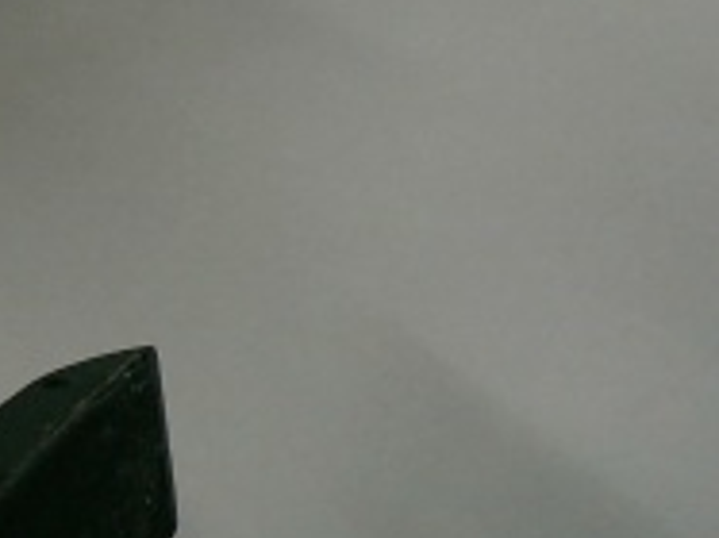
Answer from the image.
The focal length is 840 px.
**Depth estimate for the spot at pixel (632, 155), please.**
15.3 cm.

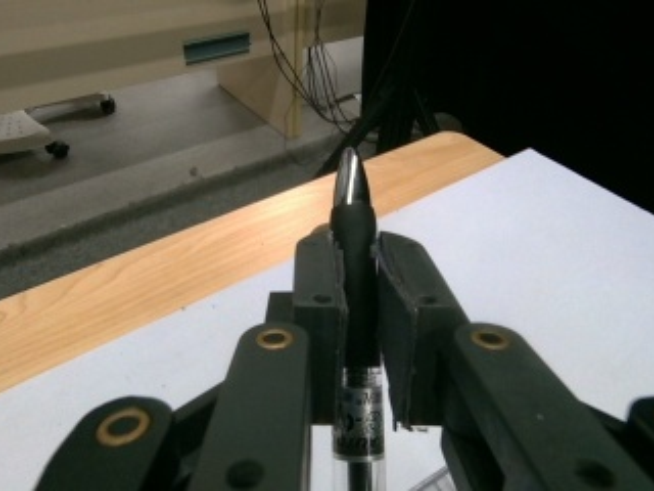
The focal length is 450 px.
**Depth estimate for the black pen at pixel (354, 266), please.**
9.4 cm.

